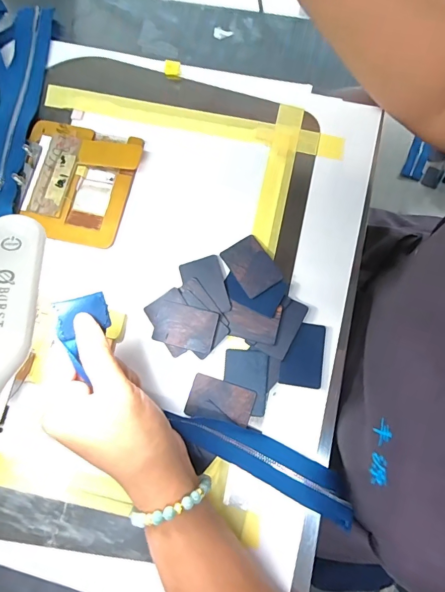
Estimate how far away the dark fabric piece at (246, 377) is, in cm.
30.2
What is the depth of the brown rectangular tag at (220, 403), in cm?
29.7
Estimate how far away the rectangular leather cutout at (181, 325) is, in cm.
31.1
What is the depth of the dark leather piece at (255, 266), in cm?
32.2
